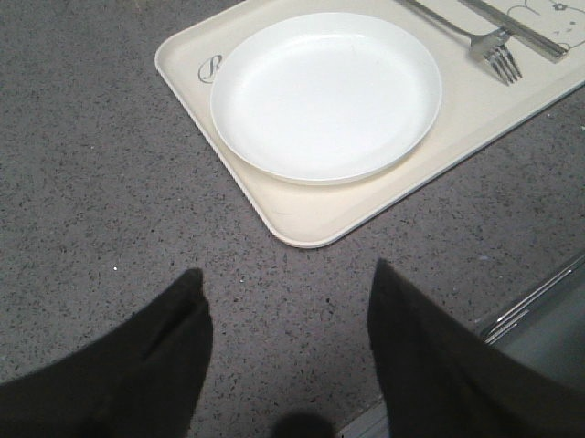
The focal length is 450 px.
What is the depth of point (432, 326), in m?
0.09
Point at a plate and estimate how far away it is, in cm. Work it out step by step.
Pixel: (325, 96)
Endpoints: (211, 98), (441, 98)
Size in the image = 441 - 211 = 230 px
Real size ≈ 18.2 cm
Distance = focal length * real size / size in the image = 450 * 18.2 / 230 = 35.6 cm
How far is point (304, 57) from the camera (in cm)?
40.5
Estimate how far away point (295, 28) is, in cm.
41.0
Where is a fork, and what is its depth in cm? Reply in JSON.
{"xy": [488, 46], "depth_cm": 36.9}
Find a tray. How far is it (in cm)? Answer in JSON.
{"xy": [307, 216], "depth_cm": 31.9}
